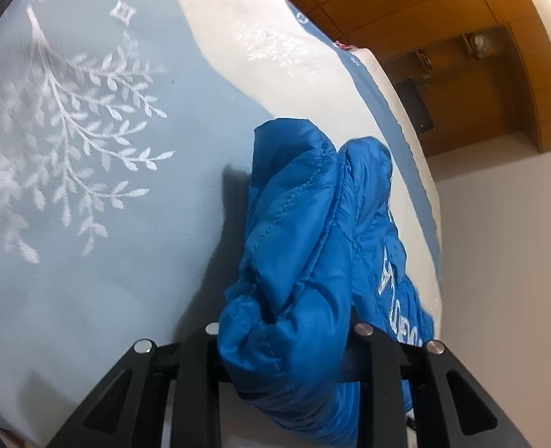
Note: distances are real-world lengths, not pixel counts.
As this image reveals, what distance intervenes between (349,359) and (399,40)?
2202 mm

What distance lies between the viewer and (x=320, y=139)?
12.2cm

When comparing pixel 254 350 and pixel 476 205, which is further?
pixel 476 205

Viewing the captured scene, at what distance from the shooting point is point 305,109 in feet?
1.02

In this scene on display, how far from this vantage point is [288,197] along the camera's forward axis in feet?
0.34

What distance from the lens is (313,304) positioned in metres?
0.07

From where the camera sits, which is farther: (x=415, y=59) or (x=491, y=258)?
(x=415, y=59)

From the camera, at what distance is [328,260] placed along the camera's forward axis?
0.09m

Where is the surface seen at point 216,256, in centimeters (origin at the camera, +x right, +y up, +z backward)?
(-4.3, -2.4, -17.3)

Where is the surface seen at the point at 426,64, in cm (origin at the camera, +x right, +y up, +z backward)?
(125.0, 136.8, -139.6)

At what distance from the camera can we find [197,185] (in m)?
0.18

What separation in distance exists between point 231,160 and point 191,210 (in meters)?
0.06

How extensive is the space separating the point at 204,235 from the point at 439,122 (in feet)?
9.61

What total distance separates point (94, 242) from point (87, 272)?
0.063ft

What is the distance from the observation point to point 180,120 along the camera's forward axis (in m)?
0.17

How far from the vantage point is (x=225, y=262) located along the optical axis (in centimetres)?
17.6

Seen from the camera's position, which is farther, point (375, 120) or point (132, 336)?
point (375, 120)
